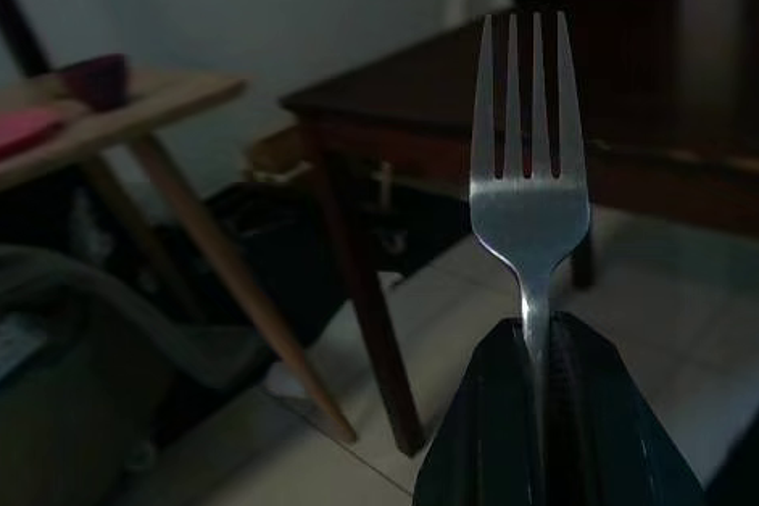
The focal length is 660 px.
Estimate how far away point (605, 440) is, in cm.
7.4
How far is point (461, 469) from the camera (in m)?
0.07
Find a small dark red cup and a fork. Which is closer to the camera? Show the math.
Small dark red cup: pixel (95, 81), depth ≈ 83.6 cm
Fork: pixel (529, 219), depth ≈ 11.8 cm
Depths: 11.8 < 83.6
Closer to the camera: fork
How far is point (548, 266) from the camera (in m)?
0.11
